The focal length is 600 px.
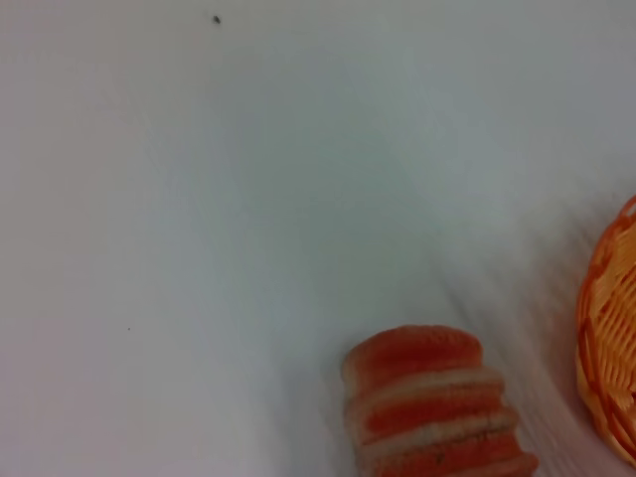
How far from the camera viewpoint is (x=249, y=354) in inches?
9.04

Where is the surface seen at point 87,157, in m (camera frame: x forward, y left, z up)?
(0.252, 0.092, 0.035)

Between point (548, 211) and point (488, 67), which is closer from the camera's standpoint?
point (548, 211)

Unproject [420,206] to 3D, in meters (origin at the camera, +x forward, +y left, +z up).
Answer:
(0.291, -0.053, 0.017)

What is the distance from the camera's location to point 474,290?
0.28 meters

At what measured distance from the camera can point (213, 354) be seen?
0.23 meters

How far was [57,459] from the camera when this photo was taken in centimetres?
19.4

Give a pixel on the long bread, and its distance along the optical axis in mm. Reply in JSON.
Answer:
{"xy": [431, 406], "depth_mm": 198}

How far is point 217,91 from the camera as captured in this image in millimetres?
290

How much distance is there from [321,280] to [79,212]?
101 mm

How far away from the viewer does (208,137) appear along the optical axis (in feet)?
0.90

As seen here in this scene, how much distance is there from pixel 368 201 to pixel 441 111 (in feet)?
0.27

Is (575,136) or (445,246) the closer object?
(445,246)

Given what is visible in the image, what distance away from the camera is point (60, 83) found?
0.875 feet

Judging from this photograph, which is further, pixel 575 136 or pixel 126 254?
pixel 575 136

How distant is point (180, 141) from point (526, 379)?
0.18 metres

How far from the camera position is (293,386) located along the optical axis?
0.23m

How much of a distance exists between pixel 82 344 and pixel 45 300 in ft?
0.07
